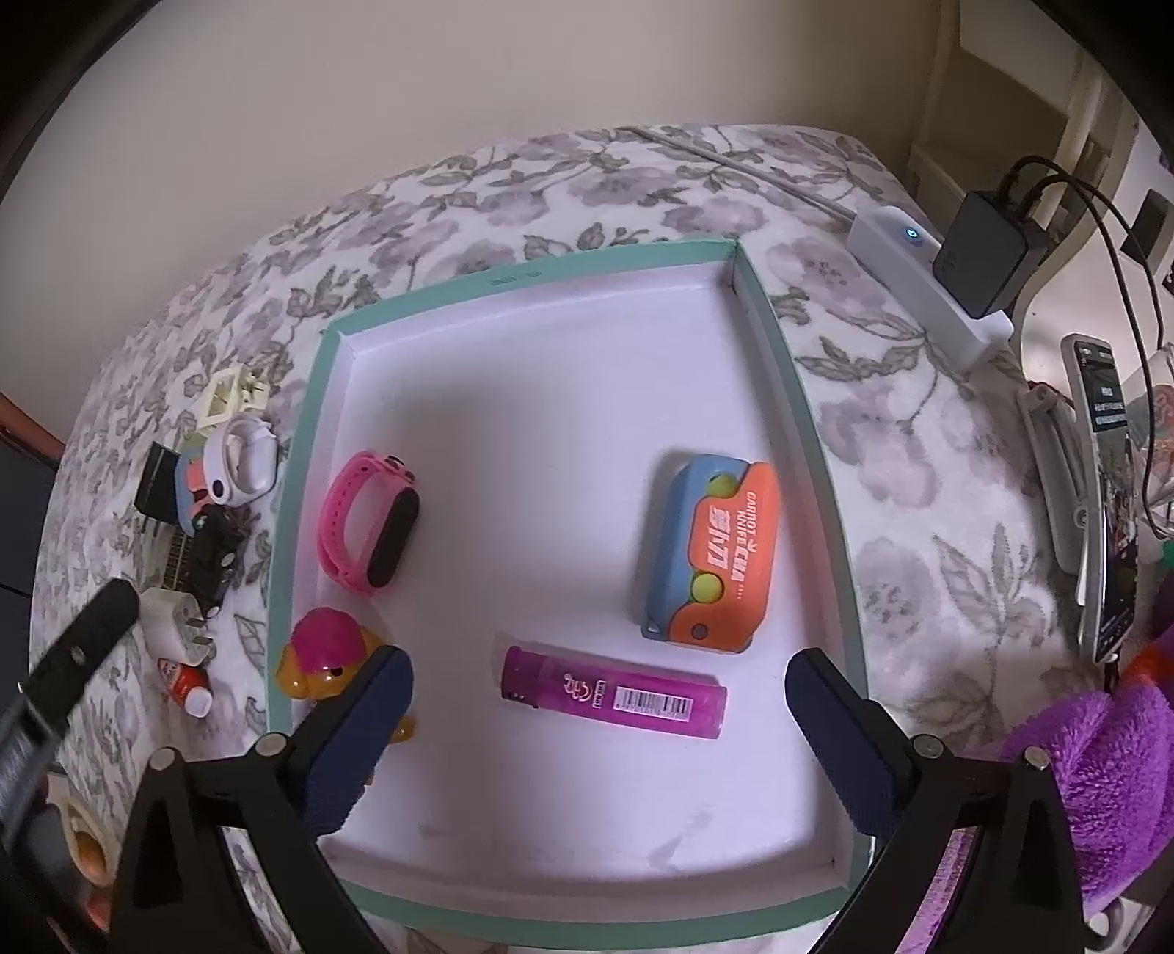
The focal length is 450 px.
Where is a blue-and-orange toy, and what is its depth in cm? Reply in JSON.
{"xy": [715, 555], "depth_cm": 14.6}
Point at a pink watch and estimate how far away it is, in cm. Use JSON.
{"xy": [373, 571], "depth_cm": 16.7}
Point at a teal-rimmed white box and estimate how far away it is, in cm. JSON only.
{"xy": [385, 379], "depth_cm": 22.2}
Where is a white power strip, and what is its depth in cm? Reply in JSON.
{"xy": [886, 240], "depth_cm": 18.4}
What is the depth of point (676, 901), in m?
0.124
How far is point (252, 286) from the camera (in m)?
0.310
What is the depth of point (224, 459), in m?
0.178
